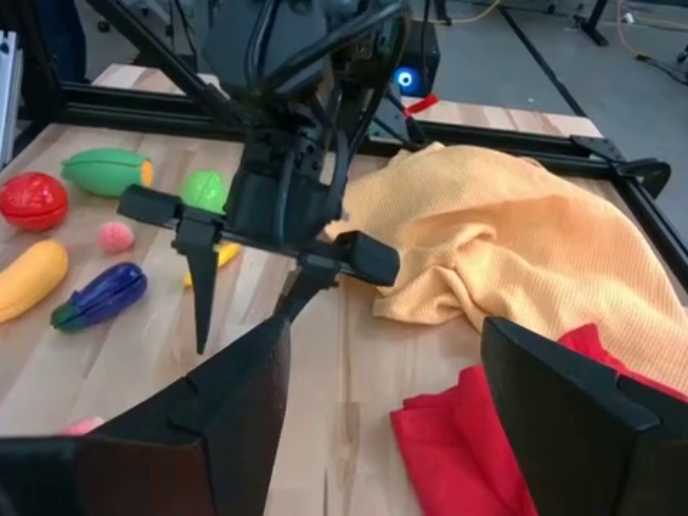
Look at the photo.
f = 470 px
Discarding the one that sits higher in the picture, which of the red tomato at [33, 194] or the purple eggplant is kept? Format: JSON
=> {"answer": "the purple eggplant"}
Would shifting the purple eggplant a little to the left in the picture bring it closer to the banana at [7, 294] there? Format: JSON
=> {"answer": "yes"}
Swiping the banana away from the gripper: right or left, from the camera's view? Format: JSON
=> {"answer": "left"}
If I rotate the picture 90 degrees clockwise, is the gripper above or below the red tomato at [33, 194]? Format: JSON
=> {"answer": "below"}
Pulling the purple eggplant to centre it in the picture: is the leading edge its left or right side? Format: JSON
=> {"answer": "right"}
